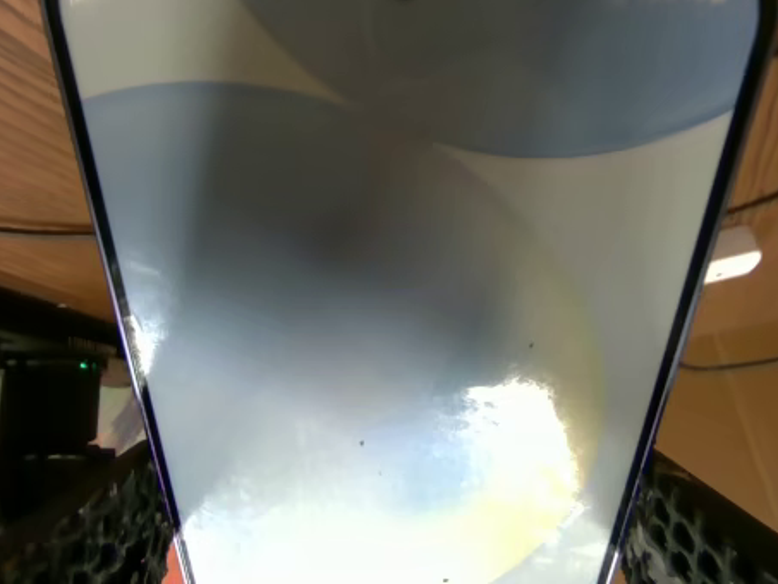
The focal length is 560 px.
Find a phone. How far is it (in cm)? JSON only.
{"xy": [407, 152], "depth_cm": 6.4}
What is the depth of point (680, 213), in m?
0.066
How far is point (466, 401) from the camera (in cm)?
7.9
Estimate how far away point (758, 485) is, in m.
0.699
